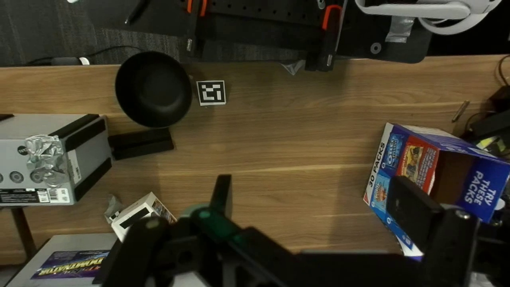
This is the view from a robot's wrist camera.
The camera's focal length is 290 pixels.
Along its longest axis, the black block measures 0.16 m.
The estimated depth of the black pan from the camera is 0.72 m.
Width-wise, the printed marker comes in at 0.07 m.
